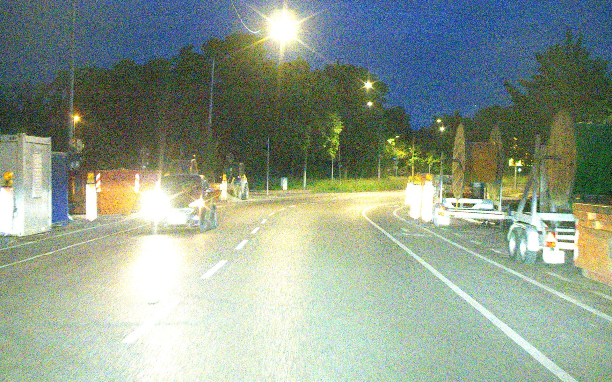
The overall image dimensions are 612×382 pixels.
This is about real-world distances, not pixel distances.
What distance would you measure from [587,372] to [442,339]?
183 cm

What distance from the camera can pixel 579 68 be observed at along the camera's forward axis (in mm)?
67198

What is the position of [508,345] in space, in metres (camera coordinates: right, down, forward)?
(1.87, 1.45, 10.00)

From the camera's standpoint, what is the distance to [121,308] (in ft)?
40.9

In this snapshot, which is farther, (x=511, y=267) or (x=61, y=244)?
(x=61, y=244)

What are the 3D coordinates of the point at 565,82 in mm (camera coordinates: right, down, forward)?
(16335, -6500, 68257)

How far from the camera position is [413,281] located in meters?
15.4

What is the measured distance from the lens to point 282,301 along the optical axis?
13.0 meters

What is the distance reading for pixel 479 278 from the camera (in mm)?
16245

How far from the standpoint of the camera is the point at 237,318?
11.5 meters

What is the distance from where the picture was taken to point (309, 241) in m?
23.1

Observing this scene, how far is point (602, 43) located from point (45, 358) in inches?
2428

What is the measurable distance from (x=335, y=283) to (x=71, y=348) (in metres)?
5.74

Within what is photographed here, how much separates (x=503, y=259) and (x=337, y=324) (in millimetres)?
9548

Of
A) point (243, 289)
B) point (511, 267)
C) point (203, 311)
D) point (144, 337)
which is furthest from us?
point (511, 267)

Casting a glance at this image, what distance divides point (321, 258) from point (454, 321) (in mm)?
7548

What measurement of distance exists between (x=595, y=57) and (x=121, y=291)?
57533 millimetres

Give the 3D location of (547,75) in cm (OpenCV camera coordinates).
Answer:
(1553, -705, 6961)

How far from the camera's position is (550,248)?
18.8 metres

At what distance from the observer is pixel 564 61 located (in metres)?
68.3

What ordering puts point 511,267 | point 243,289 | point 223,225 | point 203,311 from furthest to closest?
1. point 223,225
2. point 511,267
3. point 243,289
4. point 203,311

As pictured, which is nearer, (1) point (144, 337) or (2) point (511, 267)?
(1) point (144, 337)

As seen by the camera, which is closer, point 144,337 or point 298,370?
point 298,370
